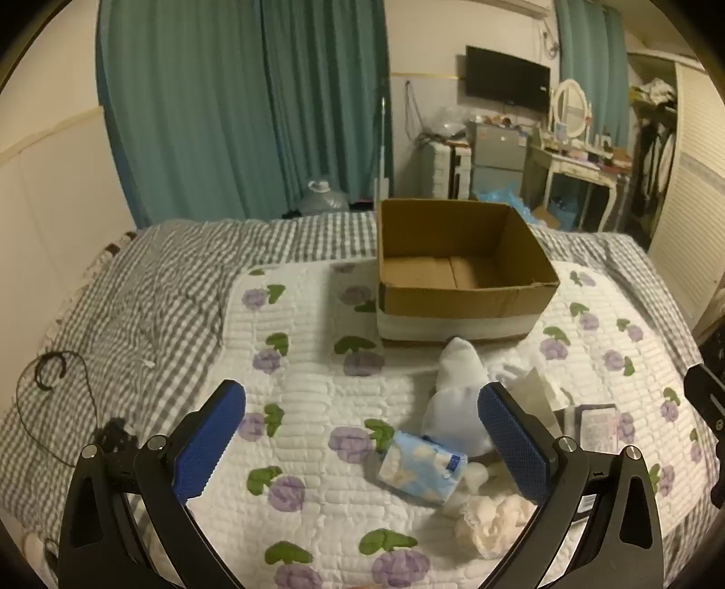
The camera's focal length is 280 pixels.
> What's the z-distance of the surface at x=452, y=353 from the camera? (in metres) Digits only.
0.285
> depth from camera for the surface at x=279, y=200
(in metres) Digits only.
2.106
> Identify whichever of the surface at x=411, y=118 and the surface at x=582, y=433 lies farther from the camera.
surface at x=411, y=118
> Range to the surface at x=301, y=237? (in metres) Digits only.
0.567
